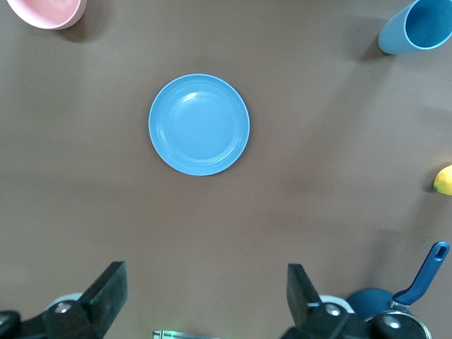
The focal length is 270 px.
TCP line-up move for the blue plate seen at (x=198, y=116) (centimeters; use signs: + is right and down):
[-4.3, -12.3]
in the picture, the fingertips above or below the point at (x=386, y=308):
above
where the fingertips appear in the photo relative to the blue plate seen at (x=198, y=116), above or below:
below
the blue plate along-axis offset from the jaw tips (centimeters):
40.1
